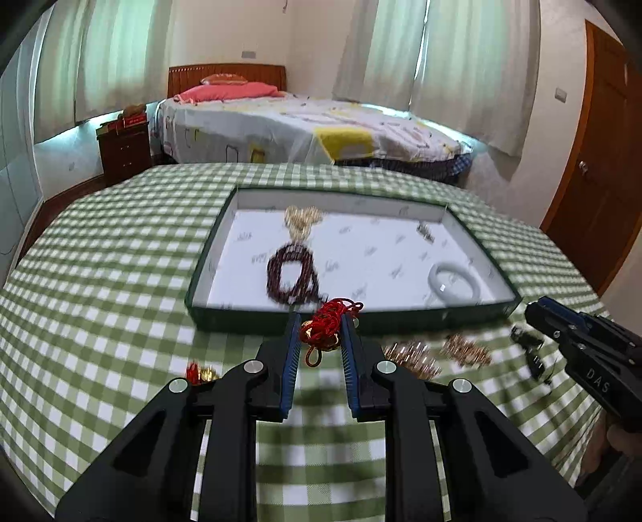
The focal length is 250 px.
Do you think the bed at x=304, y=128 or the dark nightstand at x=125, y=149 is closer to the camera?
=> The closer one is the bed.
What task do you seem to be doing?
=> Sorting jewelry and ornaments on a tray
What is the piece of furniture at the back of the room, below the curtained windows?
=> A bed with a wooden headboard
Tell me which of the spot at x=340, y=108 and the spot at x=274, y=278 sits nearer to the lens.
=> The spot at x=274, y=278, it seems.
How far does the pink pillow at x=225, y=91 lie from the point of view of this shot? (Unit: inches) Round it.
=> 62 in, roughly.
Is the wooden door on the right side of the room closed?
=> Yes, the wooden door looks closed.
